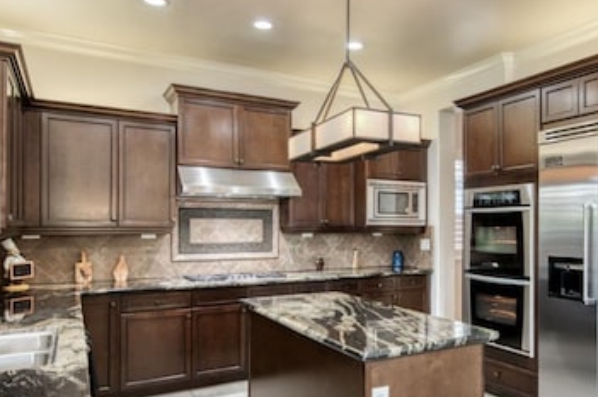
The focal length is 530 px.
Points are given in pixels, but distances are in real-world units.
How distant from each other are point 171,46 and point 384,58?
190cm

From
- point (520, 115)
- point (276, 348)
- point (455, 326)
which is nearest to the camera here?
point (455, 326)

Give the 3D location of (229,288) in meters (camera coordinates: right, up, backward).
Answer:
(-0.58, -0.79, -4.69)

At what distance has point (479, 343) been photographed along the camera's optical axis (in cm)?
223

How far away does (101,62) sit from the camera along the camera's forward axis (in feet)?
16.9

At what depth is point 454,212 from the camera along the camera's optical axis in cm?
573

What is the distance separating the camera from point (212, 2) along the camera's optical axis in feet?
13.5

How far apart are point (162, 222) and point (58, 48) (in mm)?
1673

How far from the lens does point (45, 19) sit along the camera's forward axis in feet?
15.1

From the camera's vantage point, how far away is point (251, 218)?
5554mm

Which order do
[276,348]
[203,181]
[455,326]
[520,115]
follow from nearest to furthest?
[455,326] → [276,348] → [520,115] → [203,181]

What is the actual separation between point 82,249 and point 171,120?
1.35 meters

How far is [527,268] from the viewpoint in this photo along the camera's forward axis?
12.0 feet

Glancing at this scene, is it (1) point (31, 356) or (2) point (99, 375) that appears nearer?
(1) point (31, 356)

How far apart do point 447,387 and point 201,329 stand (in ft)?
9.25

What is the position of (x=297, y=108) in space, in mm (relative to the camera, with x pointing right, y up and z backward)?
(12, 913, -5729)

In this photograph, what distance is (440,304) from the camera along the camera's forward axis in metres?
5.66

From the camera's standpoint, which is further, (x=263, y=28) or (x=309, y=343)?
(x=263, y=28)

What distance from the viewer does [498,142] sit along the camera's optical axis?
13.4 ft

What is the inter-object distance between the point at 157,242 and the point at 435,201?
9.51 ft

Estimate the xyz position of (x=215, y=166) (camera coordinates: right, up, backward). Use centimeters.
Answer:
(-71, 27, -497)

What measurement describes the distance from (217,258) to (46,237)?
1.43 metres

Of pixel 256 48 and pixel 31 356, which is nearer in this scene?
pixel 31 356
